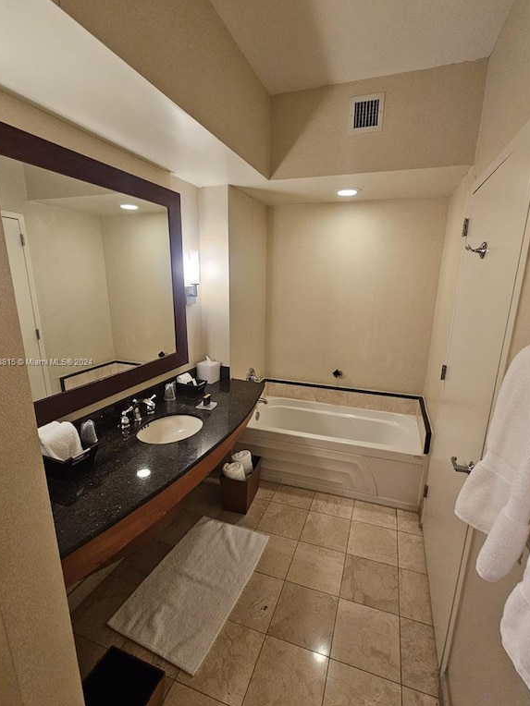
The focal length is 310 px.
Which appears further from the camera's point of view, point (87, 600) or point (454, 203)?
point (454, 203)

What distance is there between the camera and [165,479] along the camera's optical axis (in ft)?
4.07

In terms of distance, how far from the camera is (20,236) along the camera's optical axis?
4.01 ft

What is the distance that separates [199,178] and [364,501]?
261 centimetres

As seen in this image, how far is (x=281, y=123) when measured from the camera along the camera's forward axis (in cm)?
201

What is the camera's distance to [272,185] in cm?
222

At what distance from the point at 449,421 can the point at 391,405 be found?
128 centimetres

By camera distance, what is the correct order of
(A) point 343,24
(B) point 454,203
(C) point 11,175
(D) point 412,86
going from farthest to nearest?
(B) point 454,203
(D) point 412,86
(A) point 343,24
(C) point 11,175

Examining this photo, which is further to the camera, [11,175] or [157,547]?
[157,547]

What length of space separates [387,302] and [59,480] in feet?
8.48

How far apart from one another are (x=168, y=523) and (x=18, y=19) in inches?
95.0

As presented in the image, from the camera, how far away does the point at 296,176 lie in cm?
205

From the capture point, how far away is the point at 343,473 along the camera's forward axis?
2357 mm

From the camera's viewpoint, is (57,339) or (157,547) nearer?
(57,339)

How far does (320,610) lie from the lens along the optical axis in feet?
5.13

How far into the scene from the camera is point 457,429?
4.62ft

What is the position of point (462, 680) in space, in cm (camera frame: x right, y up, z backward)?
(69, -114, -103)

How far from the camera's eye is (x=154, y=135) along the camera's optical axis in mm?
1460

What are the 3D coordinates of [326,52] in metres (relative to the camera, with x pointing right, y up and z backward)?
(0.31, 1.54, -1.64)

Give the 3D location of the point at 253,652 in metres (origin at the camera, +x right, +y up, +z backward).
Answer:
(-0.05, -1.38, -1.38)

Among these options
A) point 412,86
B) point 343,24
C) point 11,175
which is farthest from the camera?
point 412,86

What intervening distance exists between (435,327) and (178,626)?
258 cm

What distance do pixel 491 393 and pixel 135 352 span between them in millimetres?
1715
